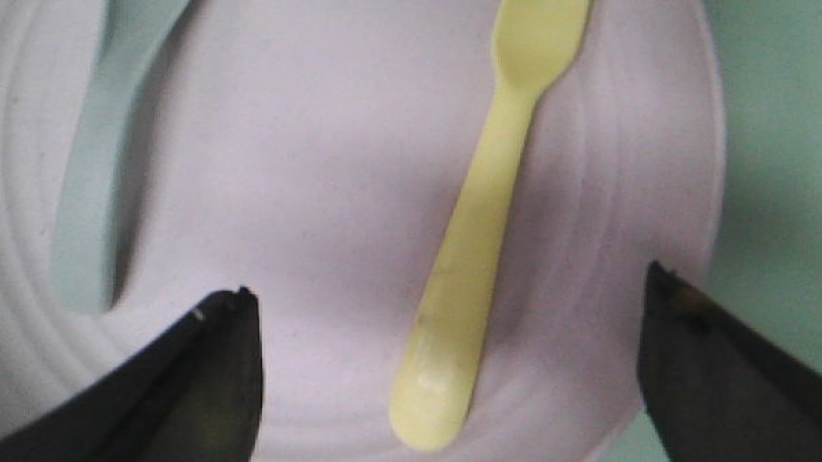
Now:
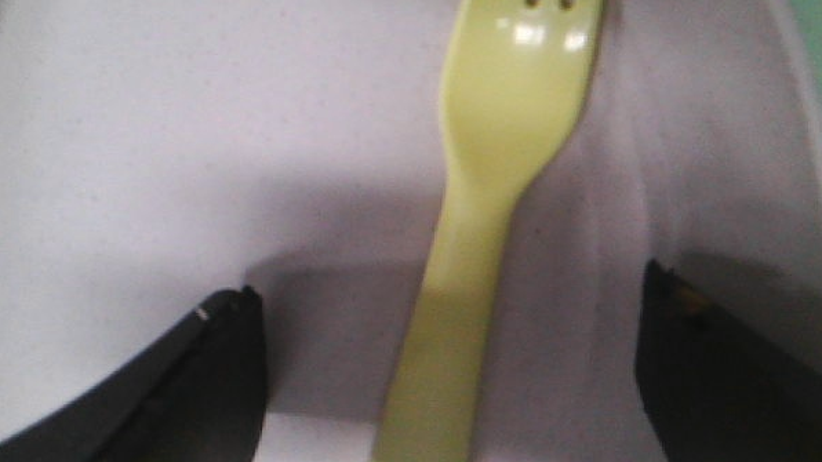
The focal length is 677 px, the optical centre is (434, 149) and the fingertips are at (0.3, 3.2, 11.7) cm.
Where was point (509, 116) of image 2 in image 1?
[536, 47]
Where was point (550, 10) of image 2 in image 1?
out of view
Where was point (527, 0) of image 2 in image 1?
out of view
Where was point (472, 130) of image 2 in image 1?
[512, 54]
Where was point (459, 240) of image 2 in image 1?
[501, 123]
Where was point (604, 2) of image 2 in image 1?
out of view
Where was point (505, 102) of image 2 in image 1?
[534, 38]
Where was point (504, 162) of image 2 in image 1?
[531, 74]
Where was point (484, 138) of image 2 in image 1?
[520, 59]
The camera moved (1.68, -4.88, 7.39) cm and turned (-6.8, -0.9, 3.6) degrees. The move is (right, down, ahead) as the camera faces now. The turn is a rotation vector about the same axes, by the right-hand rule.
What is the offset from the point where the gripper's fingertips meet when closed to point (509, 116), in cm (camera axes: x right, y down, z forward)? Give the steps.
In image 1: (536, 47)
Lens distortion: small
Without the rotation = (536, 47) rotated by (6.8, 0.9, -3.6) degrees = (540, -44)
Shift in y = -44 − 116 = -160 px
Pixels from centre = -44 − 149 = -193 px
Depth = (focal length × move down − pixels from centre × move ahead) / shift = (677 × (-4.88) − (-193) × 7.39) / (-160) = (-3303.76 − (-1426.27)) / (-160) = -1877.49 / (-160) = 11.7 cm
Right of the camera = (x − centre x) × depth / focal length = (509 − 434) × 11.7 / 677 = 1.3 cm
Down from the camera = (y − centre y) × depth / focal length = (116 − 149) × 11.7 / 677 = -0.6 cm
Offset = (right, down, depth) − fingertips = (1.3, -0.6, 11.7) − (0.3, 3.2, 11.7) = (1.0, -3.8, 0.0) cm
Between the fingers? no
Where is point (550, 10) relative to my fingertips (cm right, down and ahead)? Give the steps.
In image 1: out of view, so can't triangulate
Depth by eye ≈ 11.4 cm
Right of the camera = (x − centre x) × depth / focal length = (550 − 434) × 11.4 / 677 = 2.0 cm
Down from the camera = (y − centre y) × depth / focal length = (10 − 149) × 11.4 / 677 = -2.3 cm
Offset = (right, down, depth) − fingertips = (2.0, -2.3, 11.4) − (0.3, 3.2, 11.7) = (1.7, -5.5, -0.3) cm
Between the fingers? no
